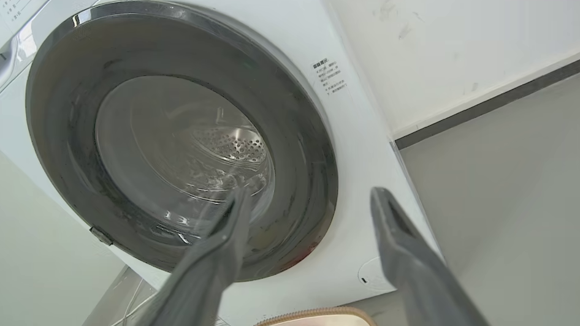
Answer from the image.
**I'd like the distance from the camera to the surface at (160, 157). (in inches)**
22.4 inches

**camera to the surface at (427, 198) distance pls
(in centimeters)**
82.8 centimeters

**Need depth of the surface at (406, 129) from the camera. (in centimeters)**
105.8 centimeters

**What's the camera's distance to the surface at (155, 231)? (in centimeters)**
58.7 centimeters

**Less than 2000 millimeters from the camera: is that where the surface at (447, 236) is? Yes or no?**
yes

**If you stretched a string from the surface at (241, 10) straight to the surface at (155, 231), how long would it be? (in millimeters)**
427 millimeters

